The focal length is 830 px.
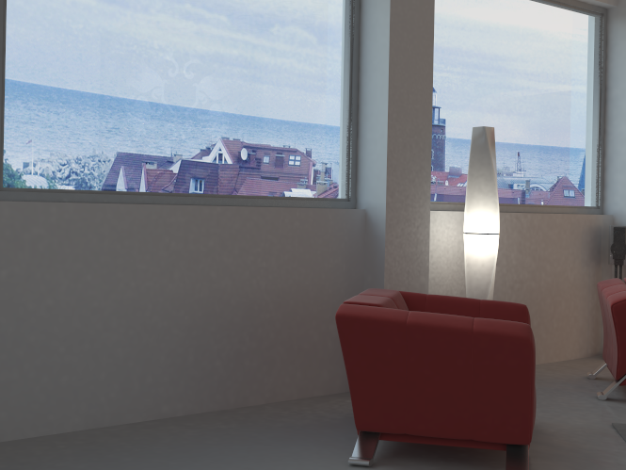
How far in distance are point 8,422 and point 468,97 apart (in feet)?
12.9

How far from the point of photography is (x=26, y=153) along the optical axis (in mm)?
4325

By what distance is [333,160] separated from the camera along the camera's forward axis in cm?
554

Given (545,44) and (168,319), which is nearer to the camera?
(168,319)

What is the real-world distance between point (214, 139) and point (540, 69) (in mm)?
3135

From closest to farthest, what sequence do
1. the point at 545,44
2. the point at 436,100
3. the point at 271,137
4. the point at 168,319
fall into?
1. the point at 168,319
2. the point at 271,137
3. the point at 436,100
4. the point at 545,44

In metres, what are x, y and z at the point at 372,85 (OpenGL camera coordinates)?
(0.39, 0.99, -5.50)

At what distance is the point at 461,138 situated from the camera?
20.5 ft

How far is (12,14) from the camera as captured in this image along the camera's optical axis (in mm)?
4253

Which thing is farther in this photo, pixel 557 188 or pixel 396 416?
pixel 557 188

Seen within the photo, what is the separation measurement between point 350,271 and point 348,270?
2 centimetres

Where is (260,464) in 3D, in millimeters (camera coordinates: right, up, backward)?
(-245, -1066, -3909)

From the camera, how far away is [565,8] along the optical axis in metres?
6.95

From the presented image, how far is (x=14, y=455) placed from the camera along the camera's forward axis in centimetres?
397

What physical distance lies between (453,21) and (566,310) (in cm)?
254

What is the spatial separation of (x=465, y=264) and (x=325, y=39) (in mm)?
1776

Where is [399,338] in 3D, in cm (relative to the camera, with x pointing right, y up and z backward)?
(41, -48, -392)

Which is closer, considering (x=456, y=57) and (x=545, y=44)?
(x=456, y=57)

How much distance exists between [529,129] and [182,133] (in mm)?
3140

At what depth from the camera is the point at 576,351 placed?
6976 mm

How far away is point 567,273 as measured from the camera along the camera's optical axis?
6.87 meters

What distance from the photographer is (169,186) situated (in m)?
4.83

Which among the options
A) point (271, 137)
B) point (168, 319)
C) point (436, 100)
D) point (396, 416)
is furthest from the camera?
point (436, 100)
